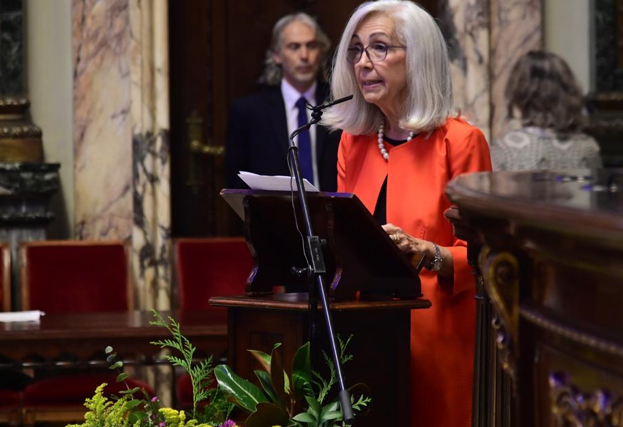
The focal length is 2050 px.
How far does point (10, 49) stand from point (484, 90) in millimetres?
2721

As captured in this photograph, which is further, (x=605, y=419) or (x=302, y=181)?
(x=302, y=181)

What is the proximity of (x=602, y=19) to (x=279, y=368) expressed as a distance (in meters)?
7.05

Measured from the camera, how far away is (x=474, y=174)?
4.37m

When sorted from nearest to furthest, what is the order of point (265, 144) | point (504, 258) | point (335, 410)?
point (504, 258)
point (335, 410)
point (265, 144)

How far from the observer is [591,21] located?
11938 millimetres

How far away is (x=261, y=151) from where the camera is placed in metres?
11.3

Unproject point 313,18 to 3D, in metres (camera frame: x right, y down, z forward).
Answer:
(0.01, -1.17, 12.32)

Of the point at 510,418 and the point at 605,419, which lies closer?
the point at 605,419

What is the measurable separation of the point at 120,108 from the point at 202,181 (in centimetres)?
92

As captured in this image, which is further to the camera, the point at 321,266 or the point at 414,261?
the point at 414,261

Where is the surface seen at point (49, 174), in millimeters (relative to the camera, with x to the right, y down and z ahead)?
(-1452, -217, 11354)

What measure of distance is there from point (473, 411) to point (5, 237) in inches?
269

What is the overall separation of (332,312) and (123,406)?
33.1 inches

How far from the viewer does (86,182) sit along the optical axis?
11.7m

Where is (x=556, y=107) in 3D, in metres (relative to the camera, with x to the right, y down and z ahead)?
(1.21, -0.52, 10.08)

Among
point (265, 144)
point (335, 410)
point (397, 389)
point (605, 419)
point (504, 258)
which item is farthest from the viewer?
point (265, 144)

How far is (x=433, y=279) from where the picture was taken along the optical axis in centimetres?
631

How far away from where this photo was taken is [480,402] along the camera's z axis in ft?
15.0

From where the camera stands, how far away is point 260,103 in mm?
11527

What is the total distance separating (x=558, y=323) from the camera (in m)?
3.04

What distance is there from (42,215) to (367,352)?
574 cm

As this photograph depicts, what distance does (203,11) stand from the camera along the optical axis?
1242 cm
